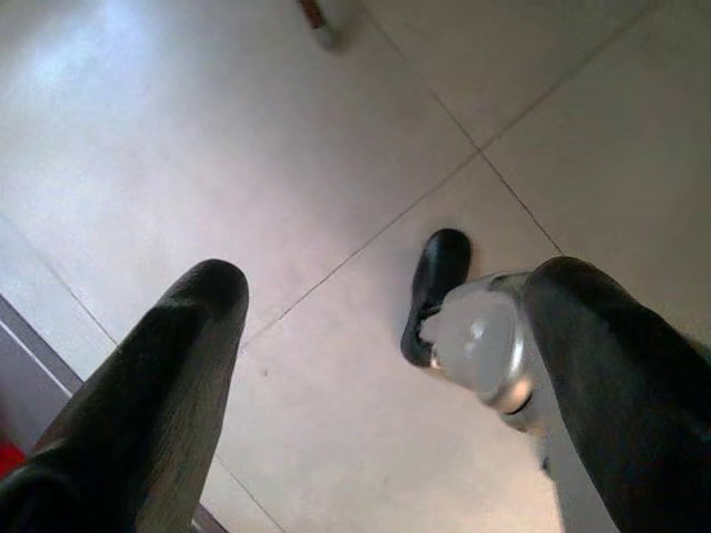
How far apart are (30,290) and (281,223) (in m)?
0.40

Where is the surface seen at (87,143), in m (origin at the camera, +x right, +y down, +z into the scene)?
(-0.397, -0.181, 0.648)

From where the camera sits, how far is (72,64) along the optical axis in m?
0.64

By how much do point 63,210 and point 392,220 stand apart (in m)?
0.49

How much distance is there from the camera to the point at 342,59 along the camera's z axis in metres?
0.61

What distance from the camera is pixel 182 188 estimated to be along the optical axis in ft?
2.12

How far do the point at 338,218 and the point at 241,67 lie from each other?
251 millimetres

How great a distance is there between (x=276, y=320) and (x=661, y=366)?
620mm

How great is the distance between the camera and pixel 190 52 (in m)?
0.62

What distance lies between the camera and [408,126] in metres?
0.62

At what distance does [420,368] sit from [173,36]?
1.908 feet

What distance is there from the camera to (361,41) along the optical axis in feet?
2.00

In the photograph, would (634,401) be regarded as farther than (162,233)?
No

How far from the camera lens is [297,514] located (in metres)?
0.67

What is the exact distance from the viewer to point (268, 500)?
0.67 meters

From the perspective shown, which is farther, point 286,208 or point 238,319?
point 286,208

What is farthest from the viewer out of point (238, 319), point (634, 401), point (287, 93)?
point (287, 93)

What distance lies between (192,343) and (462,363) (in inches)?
10.84

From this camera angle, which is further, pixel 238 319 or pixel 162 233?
pixel 162 233

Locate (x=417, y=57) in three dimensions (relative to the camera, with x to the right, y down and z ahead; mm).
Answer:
(79, -287, 608)

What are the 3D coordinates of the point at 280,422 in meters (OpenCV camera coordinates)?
(-0.117, 0.230, 0.663)

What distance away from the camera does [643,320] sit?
72mm

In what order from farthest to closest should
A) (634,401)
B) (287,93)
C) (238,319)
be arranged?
(287,93) → (238,319) → (634,401)
